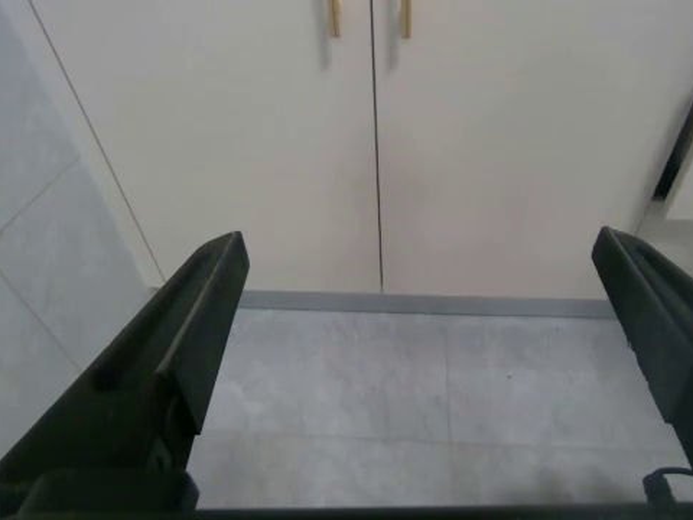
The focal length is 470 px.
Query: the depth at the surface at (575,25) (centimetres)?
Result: Approximately 53.2 cm.
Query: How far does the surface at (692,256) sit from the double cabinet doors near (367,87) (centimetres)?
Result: Approximately 62.6 cm.
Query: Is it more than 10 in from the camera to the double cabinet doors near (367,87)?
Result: Yes.
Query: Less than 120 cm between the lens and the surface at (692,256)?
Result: Yes.
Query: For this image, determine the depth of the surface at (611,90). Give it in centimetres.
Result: Approximately 57.9 cm.
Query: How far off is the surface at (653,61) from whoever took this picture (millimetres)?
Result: Approximately 547 mm.
